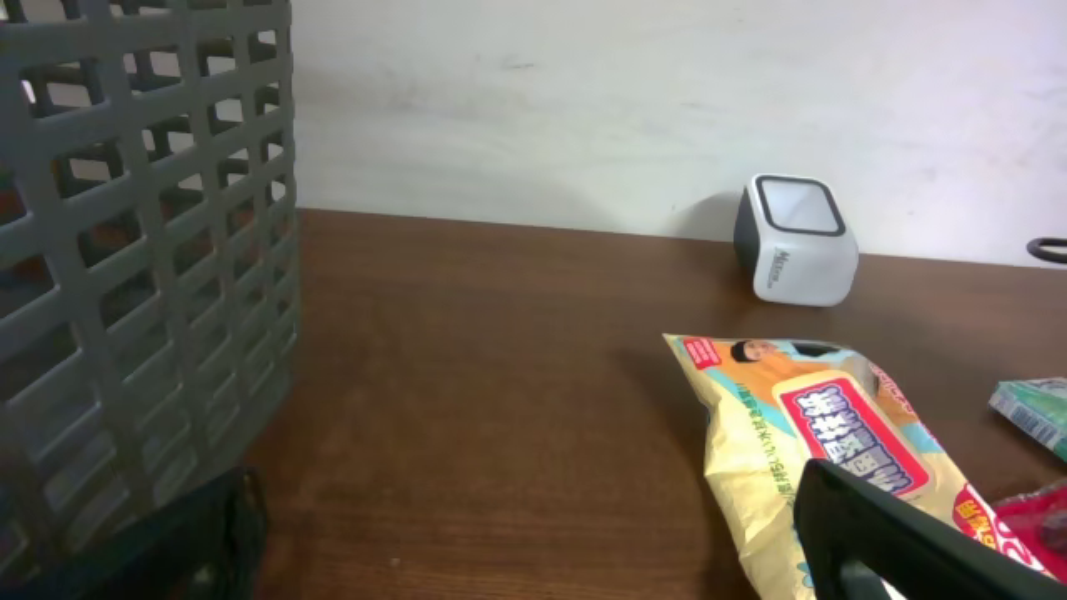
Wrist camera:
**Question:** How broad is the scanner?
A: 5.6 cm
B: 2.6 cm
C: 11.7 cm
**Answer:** C

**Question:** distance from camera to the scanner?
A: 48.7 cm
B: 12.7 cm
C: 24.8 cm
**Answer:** A

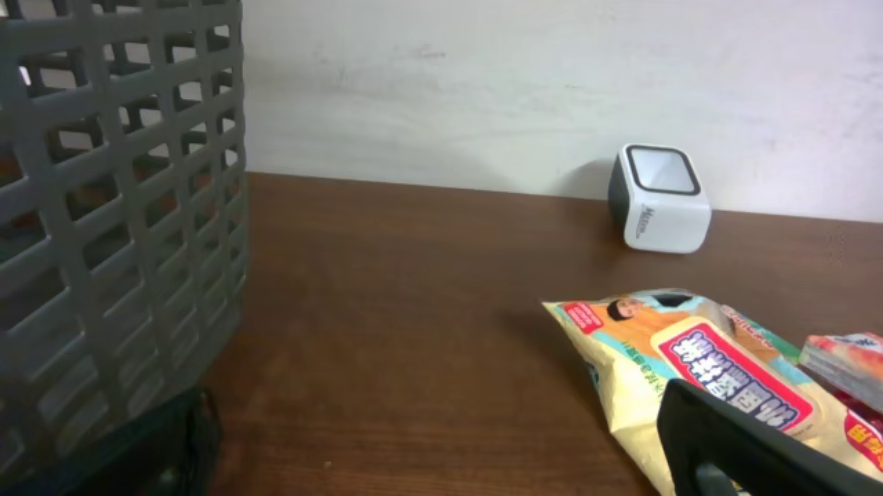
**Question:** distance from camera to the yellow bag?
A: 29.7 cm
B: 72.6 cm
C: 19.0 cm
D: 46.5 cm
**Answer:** A

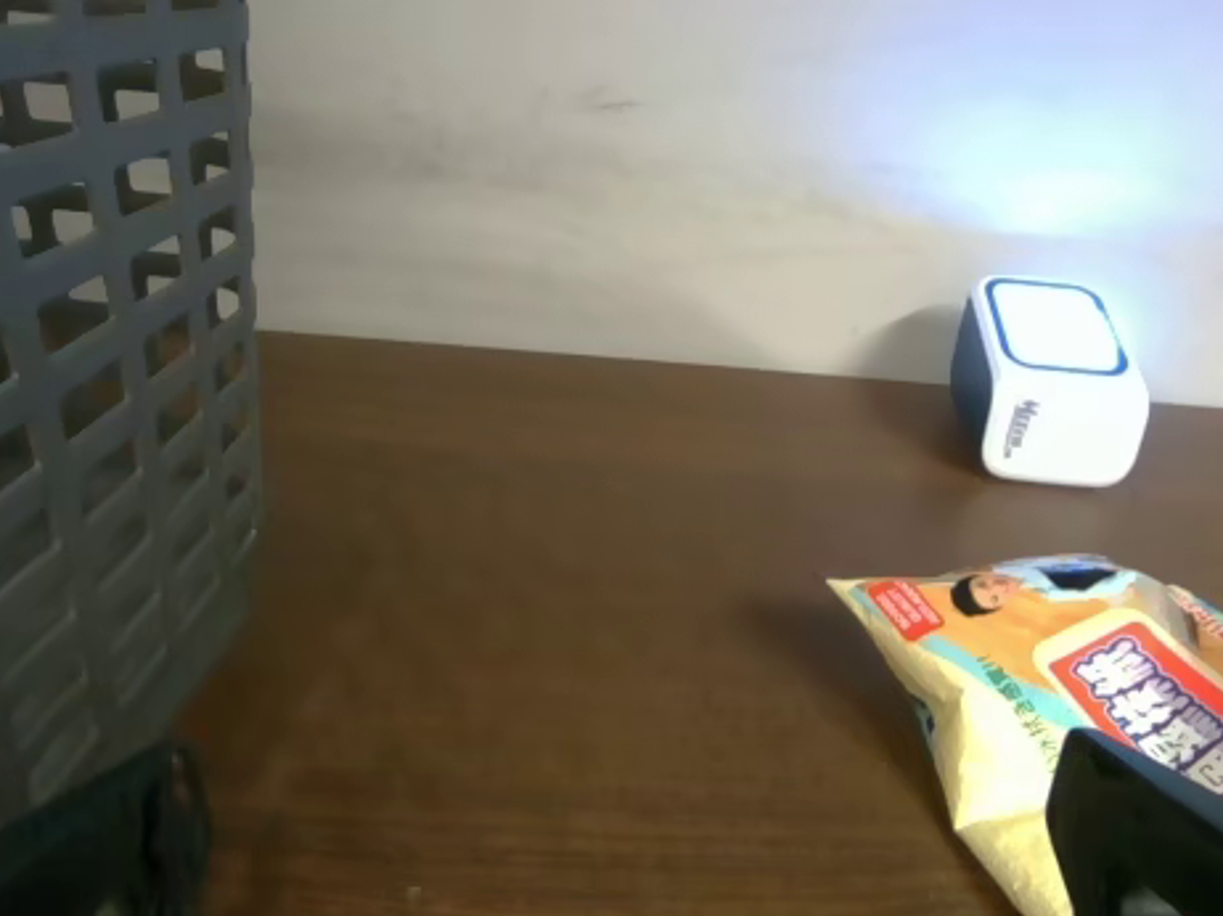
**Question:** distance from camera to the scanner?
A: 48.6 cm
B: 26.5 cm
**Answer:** A

